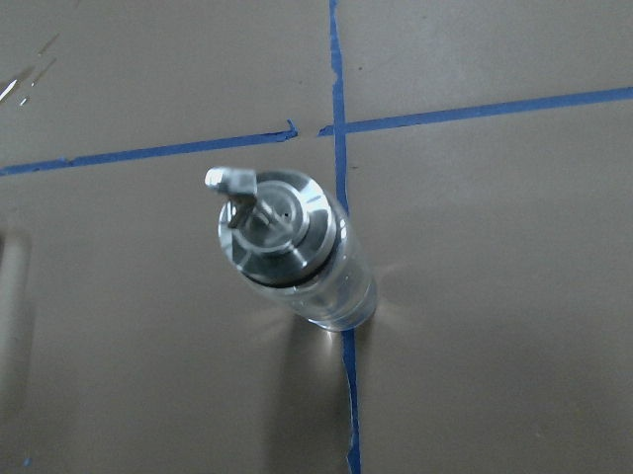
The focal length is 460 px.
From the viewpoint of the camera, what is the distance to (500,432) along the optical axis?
307 millimetres

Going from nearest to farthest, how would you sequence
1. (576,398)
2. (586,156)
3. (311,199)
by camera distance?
(311,199) → (576,398) → (586,156)

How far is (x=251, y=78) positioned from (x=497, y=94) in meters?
0.22

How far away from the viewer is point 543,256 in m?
0.33

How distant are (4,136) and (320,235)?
1.404ft

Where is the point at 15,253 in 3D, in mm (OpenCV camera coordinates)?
(-279, 16, 422)

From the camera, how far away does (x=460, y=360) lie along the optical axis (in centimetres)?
32.4

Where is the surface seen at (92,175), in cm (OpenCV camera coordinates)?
(-21.1, -5.7, 42.9)

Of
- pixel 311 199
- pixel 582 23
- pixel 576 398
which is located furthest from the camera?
pixel 582 23

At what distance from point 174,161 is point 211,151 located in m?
0.04

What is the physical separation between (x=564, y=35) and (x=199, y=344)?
1.285 ft

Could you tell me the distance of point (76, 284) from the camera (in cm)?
40.0

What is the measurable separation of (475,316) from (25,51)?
52.7 centimetres

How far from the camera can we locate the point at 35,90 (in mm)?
473

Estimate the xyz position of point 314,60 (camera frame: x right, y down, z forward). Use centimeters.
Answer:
(-0.3, -16.0, 41.8)

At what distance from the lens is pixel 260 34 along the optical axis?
0.44 meters

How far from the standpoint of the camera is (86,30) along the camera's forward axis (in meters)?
0.48

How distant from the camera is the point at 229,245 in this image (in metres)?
0.20

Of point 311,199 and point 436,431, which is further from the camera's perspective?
point 436,431

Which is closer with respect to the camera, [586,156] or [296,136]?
[586,156]

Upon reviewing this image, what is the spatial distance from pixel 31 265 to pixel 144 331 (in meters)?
0.14

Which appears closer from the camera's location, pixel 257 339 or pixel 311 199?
pixel 311 199

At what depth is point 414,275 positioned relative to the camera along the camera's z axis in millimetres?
347
